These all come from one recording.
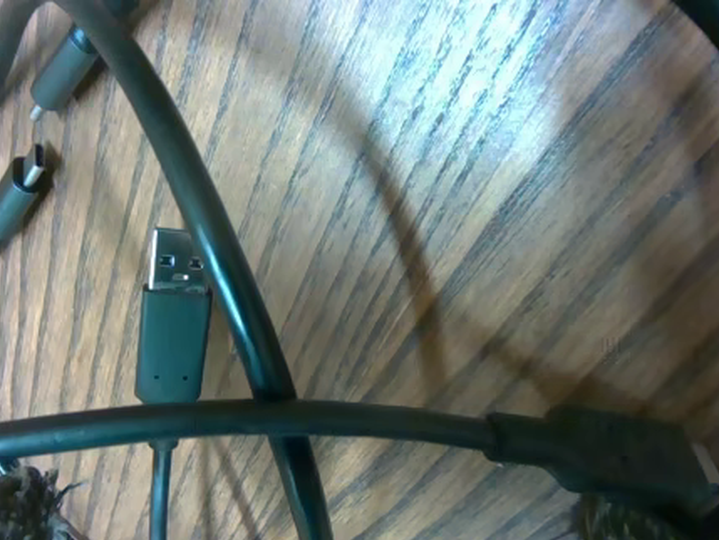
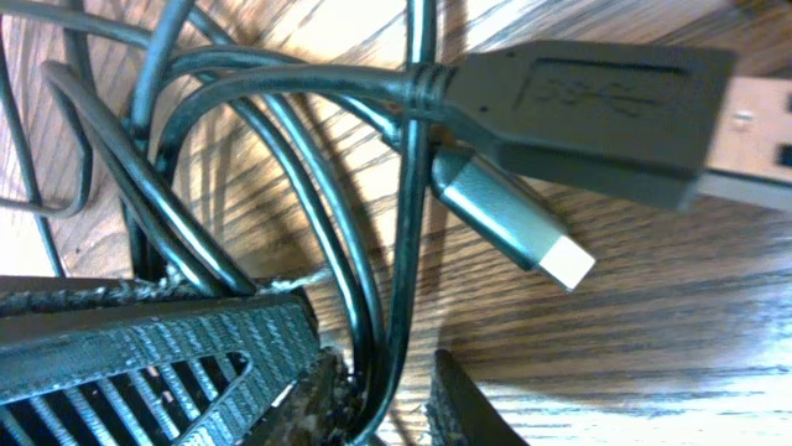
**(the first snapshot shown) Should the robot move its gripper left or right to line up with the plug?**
Left.

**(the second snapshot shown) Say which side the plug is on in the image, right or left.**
Right.

